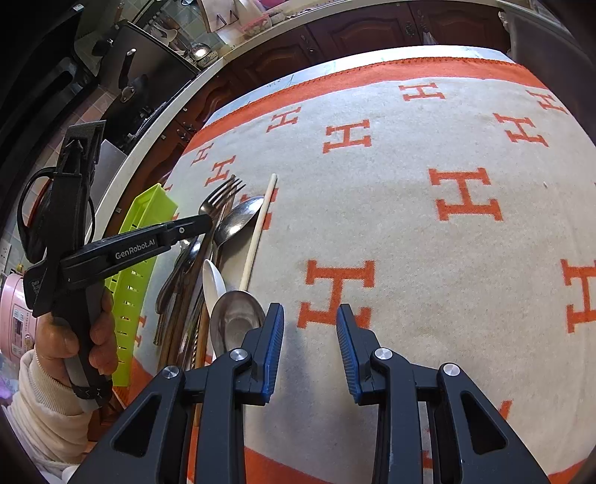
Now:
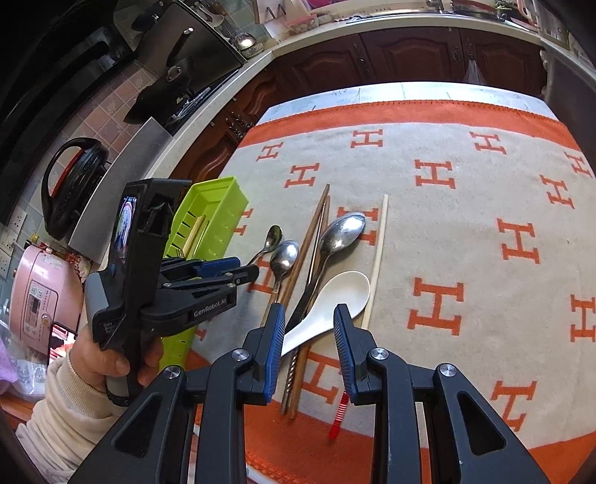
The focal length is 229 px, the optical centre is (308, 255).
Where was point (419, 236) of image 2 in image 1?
[317, 210]
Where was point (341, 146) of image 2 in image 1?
[258, 134]
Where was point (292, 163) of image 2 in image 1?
[215, 161]
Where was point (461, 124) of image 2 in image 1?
[389, 81]
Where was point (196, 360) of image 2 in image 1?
[136, 366]
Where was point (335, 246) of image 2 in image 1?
[226, 237]
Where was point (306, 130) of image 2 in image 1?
[233, 126]
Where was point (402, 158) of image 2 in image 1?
[313, 129]
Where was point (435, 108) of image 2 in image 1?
[362, 73]
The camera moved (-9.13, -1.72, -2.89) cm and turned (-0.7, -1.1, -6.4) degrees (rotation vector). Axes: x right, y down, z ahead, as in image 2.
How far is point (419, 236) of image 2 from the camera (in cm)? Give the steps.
Match in image 1: (317, 210)
Lens distortion: too large to triangulate
Depth by eye ≈ 19.9 cm
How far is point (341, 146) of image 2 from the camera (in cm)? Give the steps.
Match in image 1: (258, 134)
Lens distortion: too large to triangulate
Depth by eye ≈ 30.0 cm
